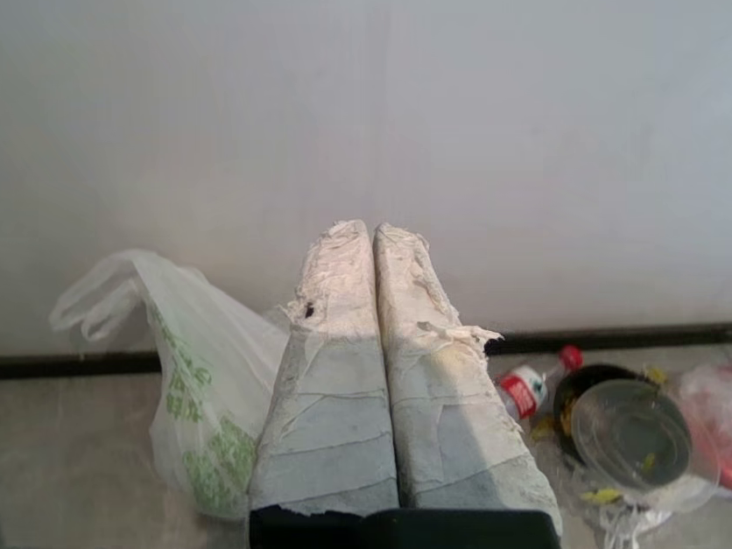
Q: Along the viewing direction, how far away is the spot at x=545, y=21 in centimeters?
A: About 51.1 cm.
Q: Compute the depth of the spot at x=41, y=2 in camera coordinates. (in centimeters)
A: About 44.1 cm.
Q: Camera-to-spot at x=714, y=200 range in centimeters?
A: About 70.5 cm.
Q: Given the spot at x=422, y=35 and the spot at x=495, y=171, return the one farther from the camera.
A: The spot at x=495, y=171.
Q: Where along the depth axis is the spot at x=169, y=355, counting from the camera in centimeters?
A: About 58.8 cm.
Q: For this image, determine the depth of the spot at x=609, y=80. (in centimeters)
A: About 56.4 cm.
